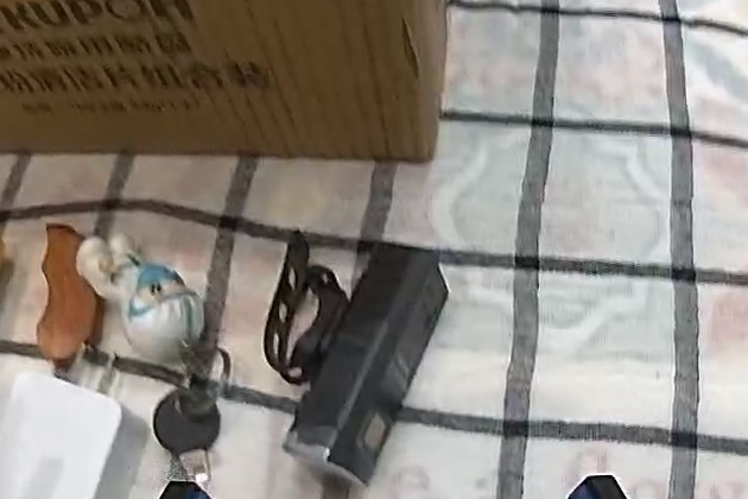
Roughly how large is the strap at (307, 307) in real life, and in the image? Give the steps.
Real size ~ 3.8 cm
Endpoints: (287, 381), (320, 265)
Apparent size = sqrt((320 - 287)**2 + (381 - 265)**2) = 121 px
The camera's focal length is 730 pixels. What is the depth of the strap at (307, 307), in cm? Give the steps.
Depth = focal length * real size / apparent size = 730 * 3.8 / 121 = 22.9 cm
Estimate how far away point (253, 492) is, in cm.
21.8
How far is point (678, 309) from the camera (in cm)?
22.7
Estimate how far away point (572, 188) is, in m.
0.25
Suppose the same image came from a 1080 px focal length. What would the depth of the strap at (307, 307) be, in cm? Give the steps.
Depth = focal length * real size / apparent size = 1080 * 3.8 / 121 = 33.9 cm
